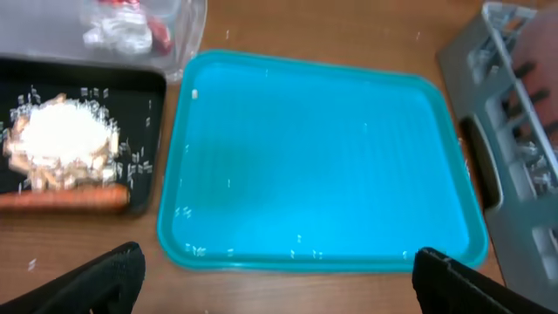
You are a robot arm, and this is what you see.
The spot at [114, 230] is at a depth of 0.30 meters.
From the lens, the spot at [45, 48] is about 0.37 meters away.
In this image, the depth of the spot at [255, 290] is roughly 0.31 meters.
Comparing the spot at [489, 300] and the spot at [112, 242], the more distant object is the spot at [112, 242].
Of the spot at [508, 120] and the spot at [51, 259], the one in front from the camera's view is the spot at [51, 259].
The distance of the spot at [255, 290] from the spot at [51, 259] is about 0.21 meters.
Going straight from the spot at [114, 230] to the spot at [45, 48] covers 0.27 meters.
